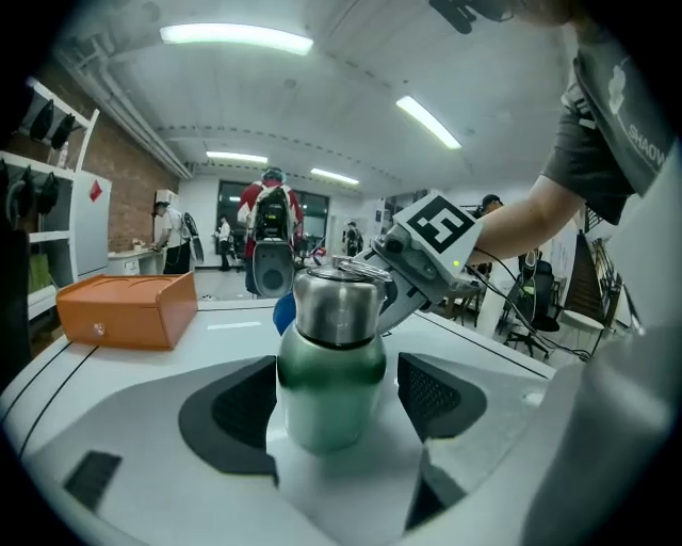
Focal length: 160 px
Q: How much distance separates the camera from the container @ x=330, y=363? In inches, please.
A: 2.6 in.
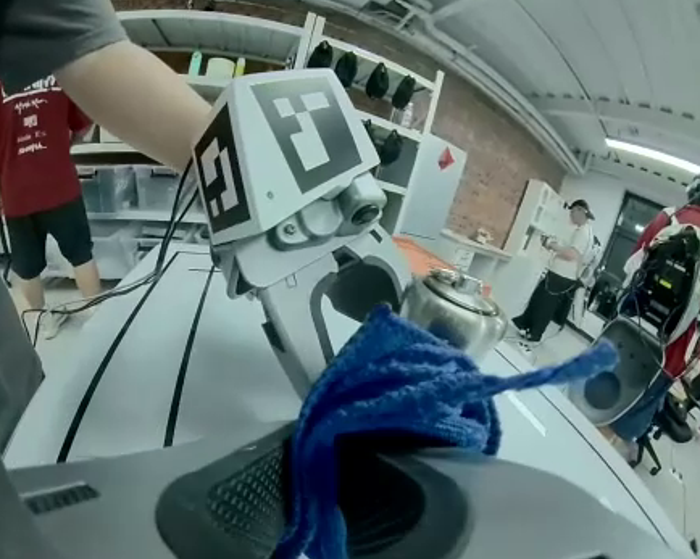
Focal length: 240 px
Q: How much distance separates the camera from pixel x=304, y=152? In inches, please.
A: 4.3 in.
